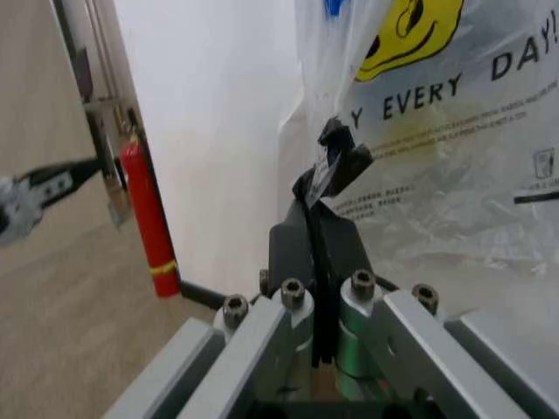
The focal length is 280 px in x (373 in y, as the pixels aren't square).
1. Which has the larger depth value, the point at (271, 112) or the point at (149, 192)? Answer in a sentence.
The farther one is the point at (149, 192).
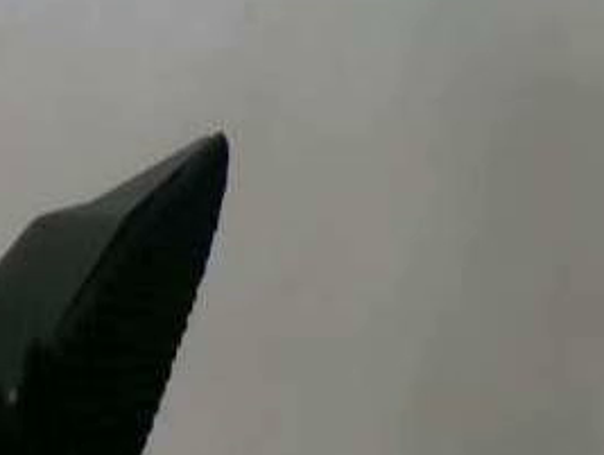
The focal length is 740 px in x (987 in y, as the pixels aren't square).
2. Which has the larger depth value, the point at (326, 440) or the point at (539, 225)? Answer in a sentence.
The farther one is the point at (326, 440).
